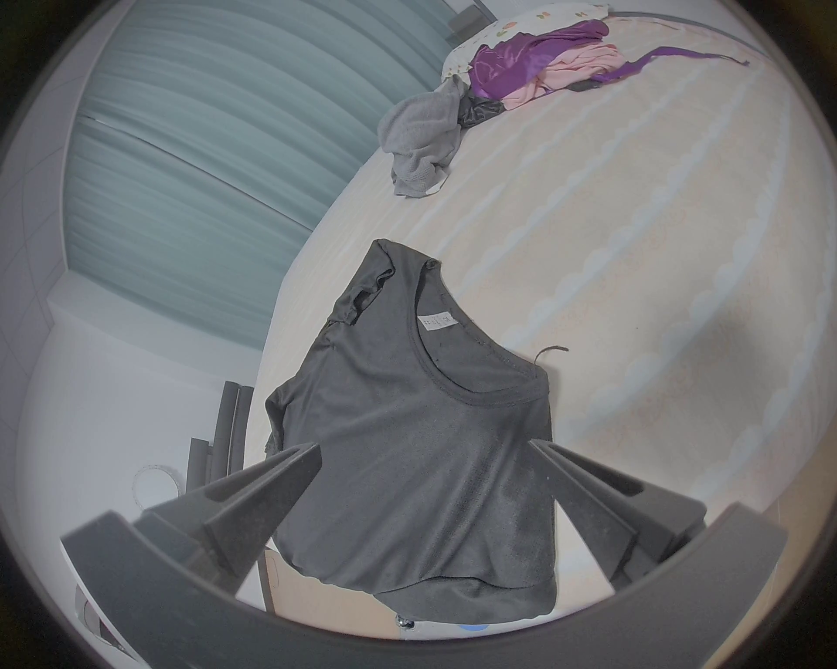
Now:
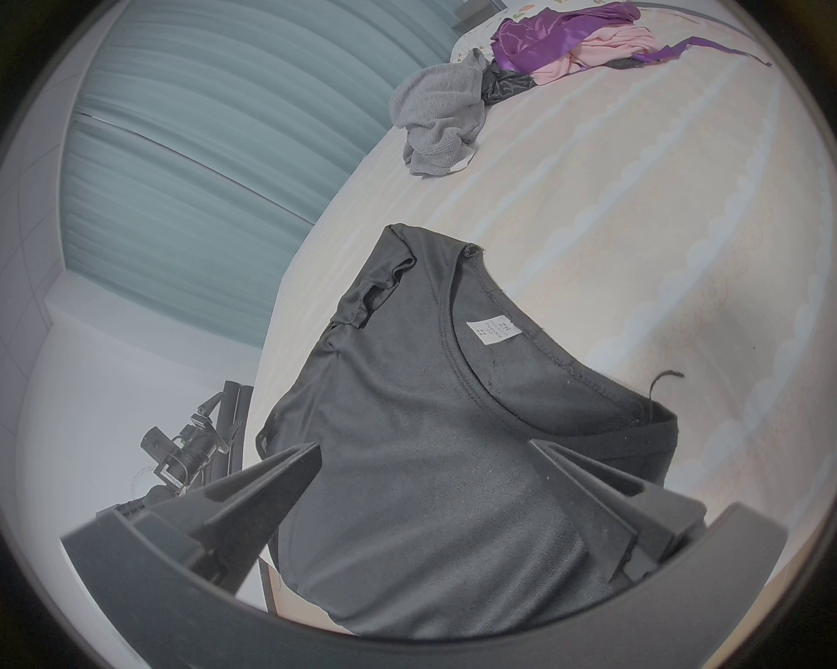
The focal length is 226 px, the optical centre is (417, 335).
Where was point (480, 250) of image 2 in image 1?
[439, 263]
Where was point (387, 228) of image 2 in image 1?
[375, 241]
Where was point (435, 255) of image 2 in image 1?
[407, 267]
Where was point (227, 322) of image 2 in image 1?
[226, 324]
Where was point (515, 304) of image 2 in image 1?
[456, 303]
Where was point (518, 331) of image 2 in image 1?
[455, 322]
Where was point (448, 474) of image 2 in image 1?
[408, 426]
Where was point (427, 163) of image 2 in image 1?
[407, 187]
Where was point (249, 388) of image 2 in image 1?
[248, 388]
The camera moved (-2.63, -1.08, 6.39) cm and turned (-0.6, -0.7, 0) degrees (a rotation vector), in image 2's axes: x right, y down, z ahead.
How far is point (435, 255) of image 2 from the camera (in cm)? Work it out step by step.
In image 1: (407, 267)
Lens distortion: small
Without the rotation = (407, 267) rotated by (0.6, 0.7, 0) degrees = (410, 264)
Shift in x = 410 - 435 = -25 px
Pixels from centre = 410 - 417 = -7 px
Depth = (focal length × move right - pixels from centre × move ahead) / shift = (226 × (-2.63) - (-7) × 6.39) / (-25) = (-594.38 - (-44.73)) / (-25) = -549.65 / (-25) = 22.0 cm
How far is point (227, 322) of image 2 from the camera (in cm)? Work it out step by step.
In image 1: (226, 324)
Lens distortion: too large to triangulate
Estimated depth ≈ 184.2 cm
